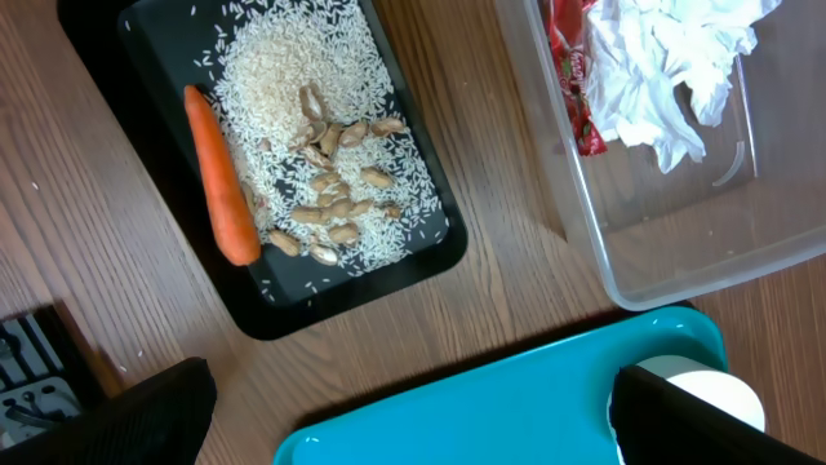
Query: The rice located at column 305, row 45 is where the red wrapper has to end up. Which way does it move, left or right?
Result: Left
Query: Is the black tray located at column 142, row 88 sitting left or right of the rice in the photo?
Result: Left
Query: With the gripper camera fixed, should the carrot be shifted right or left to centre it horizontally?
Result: Right
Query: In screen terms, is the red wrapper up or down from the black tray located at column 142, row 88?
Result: Up
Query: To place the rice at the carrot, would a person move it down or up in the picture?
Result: Down
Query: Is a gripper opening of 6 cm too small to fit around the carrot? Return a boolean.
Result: False
